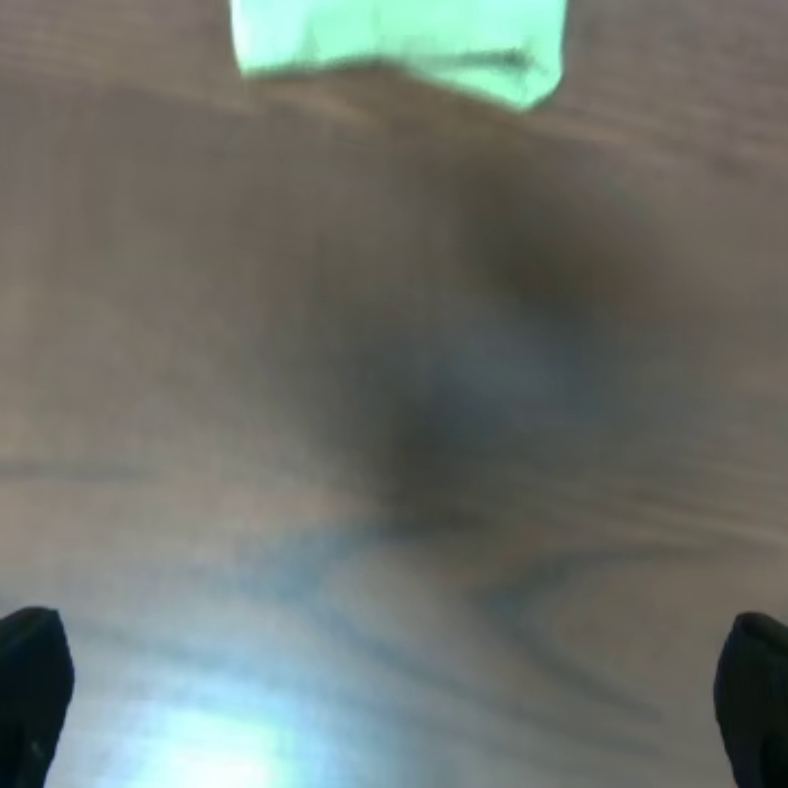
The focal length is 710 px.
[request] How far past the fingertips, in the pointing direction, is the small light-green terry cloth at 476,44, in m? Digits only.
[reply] 0.325
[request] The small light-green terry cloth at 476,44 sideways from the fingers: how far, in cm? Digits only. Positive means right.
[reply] 4.5
